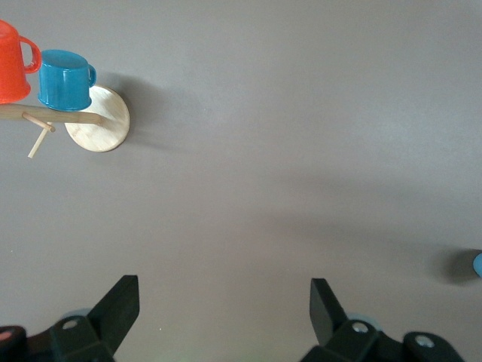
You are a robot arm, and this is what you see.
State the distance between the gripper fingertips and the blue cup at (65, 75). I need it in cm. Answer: I estimate 42.2 centimetres.
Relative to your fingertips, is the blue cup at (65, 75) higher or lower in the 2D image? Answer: The blue cup at (65, 75) is higher in the 2D image.
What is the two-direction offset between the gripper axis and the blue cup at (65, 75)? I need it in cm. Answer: Move the gripper 24.9 centimetres left and 19.8 centimetres up.
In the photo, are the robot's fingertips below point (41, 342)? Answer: No.
